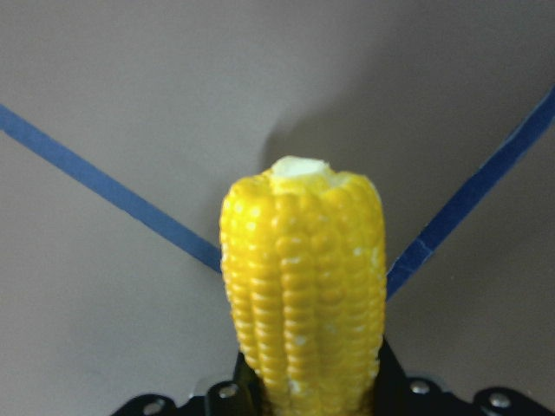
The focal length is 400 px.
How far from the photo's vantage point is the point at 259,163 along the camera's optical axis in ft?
0.571

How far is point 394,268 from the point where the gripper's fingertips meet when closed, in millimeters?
53

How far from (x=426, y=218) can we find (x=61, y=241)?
0.167 metres

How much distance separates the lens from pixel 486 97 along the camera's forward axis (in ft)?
0.521

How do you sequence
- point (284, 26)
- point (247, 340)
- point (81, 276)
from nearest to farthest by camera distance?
point (247, 340) < point (284, 26) < point (81, 276)

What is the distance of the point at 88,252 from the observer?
7.44 inches

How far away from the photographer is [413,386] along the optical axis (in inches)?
4.38

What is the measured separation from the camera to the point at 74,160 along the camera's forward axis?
179mm

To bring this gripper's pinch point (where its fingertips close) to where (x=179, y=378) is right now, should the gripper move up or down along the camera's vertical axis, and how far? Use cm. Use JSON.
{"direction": "down", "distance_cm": 2.8}

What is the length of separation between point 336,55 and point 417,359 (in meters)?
0.142

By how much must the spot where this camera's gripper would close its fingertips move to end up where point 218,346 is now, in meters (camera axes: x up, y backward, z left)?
(-0.010, -0.037, 0.042)

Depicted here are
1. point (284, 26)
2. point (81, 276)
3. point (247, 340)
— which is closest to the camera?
point (247, 340)

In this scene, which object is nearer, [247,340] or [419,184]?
[247,340]

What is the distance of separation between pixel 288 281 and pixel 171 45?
11.4cm

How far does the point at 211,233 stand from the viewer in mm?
183

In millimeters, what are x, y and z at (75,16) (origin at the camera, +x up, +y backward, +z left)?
(80, -165, 84)

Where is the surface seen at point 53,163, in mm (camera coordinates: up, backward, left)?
(21, -180, 101)

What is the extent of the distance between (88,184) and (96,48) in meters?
0.058

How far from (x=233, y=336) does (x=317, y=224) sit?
0.366ft

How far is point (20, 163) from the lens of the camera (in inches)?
7.11

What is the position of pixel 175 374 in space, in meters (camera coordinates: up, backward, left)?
(-0.084, -0.204, 0.053)

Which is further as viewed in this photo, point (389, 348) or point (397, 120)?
point (397, 120)

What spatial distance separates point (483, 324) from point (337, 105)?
11.9cm

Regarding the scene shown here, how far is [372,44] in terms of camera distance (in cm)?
15.7

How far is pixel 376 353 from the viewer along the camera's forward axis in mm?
129

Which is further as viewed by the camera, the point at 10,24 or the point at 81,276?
the point at 81,276

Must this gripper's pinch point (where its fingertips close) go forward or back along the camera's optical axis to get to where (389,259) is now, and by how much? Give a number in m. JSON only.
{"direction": "forward", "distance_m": 0.019}
